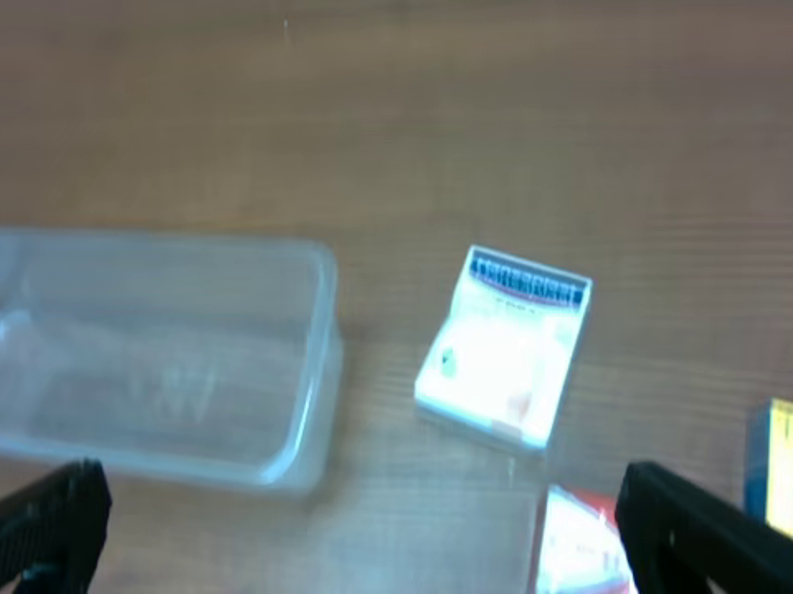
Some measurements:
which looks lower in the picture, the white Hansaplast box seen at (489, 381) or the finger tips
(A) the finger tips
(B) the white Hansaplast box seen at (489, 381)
(A) the finger tips

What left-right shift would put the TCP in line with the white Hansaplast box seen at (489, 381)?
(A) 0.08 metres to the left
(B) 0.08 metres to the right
(B) 0.08 metres to the right

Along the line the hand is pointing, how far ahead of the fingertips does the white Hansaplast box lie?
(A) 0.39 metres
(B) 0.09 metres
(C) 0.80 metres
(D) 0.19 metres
(D) 0.19 metres

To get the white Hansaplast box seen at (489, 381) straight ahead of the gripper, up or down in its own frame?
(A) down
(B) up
(A) down

